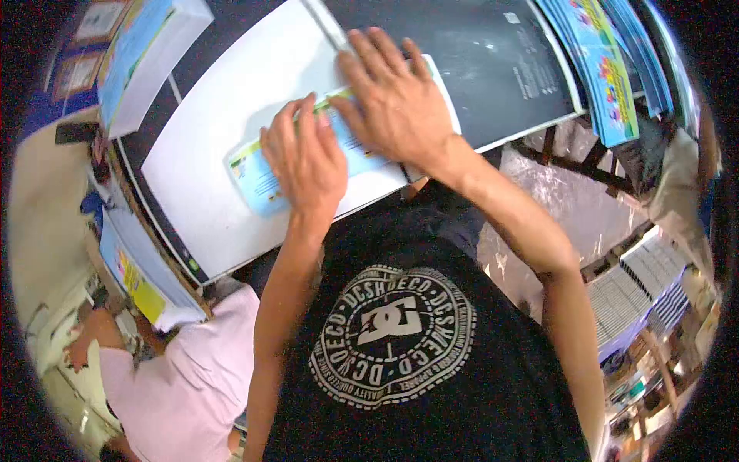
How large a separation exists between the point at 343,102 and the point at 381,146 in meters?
0.068

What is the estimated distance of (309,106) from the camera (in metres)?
0.241

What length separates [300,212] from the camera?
0.906ft

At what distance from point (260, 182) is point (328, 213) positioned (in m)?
0.117

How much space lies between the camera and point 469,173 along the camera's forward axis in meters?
0.215

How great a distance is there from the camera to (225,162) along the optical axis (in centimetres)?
31.4

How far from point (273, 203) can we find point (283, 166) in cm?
8.3

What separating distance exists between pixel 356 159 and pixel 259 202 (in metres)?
0.161

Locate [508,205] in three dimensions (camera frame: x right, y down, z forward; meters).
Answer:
(0.150, -0.026, 0.221)

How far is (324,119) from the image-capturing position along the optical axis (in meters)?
0.244

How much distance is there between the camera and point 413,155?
21.8 centimetres

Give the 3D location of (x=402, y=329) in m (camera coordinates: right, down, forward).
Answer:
(0.035, 0.104, 0.232)

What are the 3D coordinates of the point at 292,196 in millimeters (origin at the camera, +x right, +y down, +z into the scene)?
(-92, -41, 272)

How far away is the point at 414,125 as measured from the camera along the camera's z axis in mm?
205

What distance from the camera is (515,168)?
0.990 meters

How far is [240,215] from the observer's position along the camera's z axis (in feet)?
1.173
